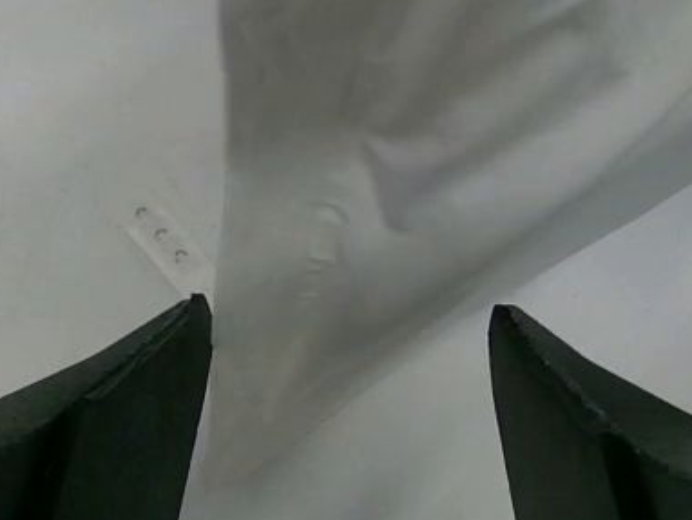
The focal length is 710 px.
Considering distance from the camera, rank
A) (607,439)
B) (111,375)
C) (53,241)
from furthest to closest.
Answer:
(53,241)
(111,375)
(607,439)

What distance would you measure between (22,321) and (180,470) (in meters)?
0.145

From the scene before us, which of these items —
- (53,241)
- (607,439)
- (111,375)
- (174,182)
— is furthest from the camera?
(174,182)

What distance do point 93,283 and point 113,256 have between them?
0.042ft

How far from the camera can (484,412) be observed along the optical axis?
314 millimetres

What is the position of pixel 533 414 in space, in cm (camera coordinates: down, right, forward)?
(2.4, 2.9, 11.1)

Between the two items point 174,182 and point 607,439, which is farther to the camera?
point 174,182

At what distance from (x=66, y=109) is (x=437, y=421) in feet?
0.648

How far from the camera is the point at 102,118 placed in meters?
0.285

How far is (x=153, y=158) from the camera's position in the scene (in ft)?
0.946

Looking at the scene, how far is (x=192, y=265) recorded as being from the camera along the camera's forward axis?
281 mm

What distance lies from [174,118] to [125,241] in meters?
0.059

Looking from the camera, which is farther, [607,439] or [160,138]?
[160,138]

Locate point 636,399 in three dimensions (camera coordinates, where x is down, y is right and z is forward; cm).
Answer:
(1.8, 3.8, 9.3)

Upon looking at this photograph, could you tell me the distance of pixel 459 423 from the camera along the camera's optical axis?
30.7cm

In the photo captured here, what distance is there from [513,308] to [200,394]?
66 millimetres

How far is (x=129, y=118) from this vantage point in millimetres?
290

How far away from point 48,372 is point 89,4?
154 mm

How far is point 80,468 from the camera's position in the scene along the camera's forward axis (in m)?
0.089

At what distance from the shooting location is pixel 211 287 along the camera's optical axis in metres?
0.281

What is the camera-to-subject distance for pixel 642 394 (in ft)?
0.313

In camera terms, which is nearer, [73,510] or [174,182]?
[73,510]

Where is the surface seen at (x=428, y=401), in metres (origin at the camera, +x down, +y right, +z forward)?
(0.060, 0.035, 0.304)
